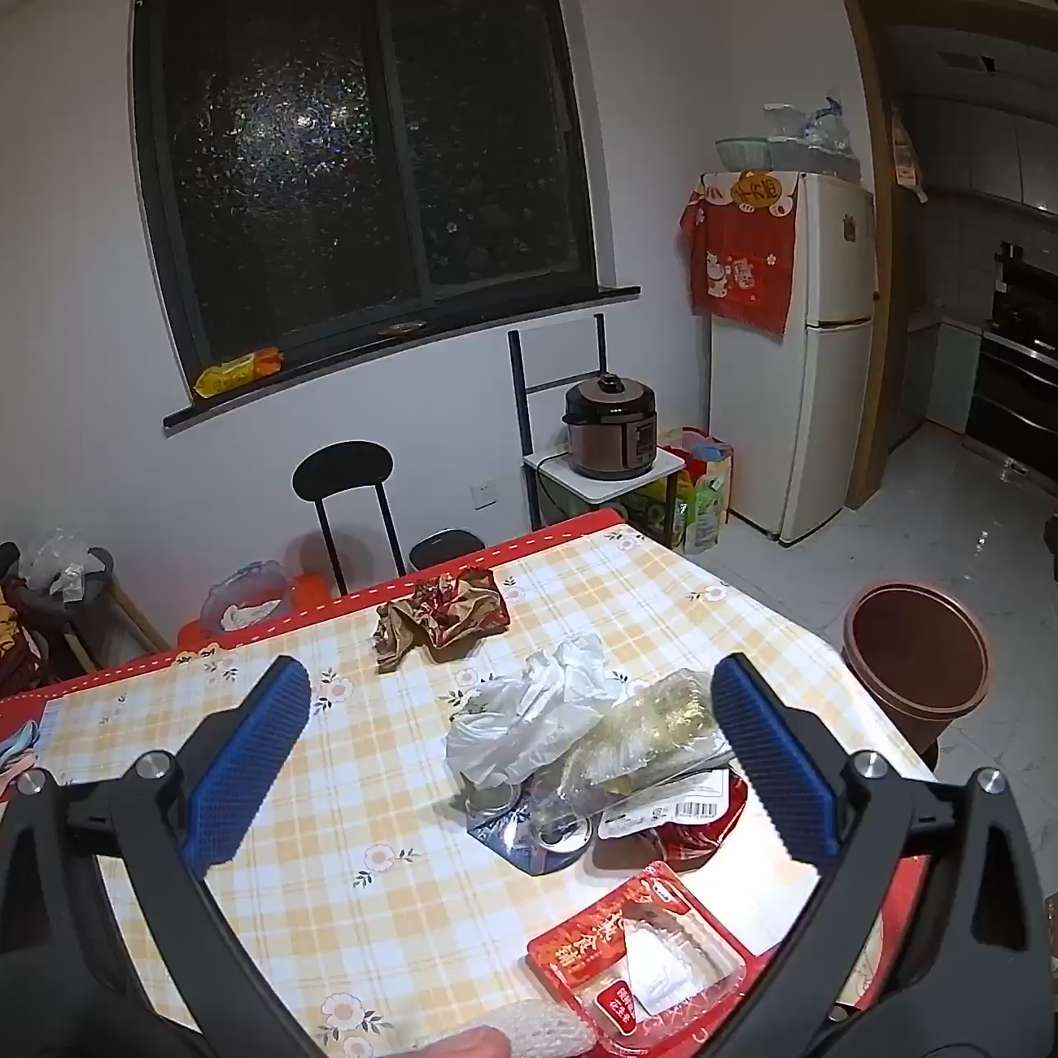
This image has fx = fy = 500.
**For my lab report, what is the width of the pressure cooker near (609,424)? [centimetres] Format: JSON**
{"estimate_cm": 27.2}

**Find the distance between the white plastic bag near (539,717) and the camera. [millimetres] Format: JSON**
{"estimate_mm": 371}

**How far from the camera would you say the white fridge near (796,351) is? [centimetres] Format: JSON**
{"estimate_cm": 139.2}

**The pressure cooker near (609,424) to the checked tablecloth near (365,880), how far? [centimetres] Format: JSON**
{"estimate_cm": 124.2}

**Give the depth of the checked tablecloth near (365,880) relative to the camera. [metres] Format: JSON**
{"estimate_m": 0.360}

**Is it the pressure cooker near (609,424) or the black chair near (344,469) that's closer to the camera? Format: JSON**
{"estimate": "black chair"}

